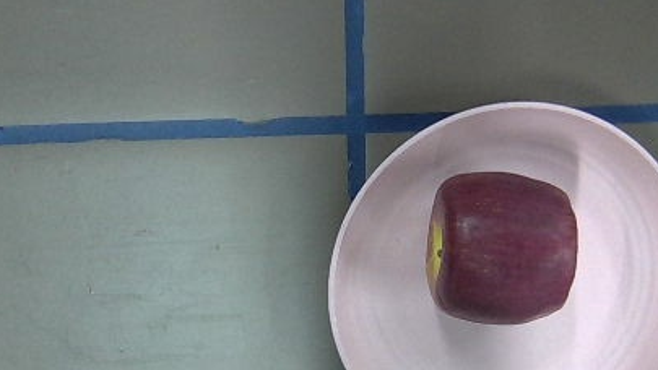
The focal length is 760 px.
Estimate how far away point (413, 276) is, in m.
0.42
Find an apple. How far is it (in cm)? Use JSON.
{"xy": [502, 228], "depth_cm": 34.5}
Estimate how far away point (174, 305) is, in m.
0.43
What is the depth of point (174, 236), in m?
0.42
